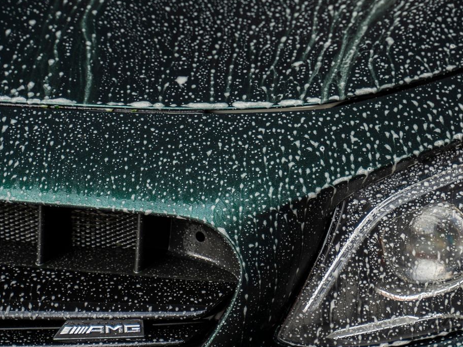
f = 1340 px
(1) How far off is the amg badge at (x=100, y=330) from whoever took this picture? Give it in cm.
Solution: Around 141.4 cm.
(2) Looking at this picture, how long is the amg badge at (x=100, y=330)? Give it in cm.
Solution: close to 9.5 cm
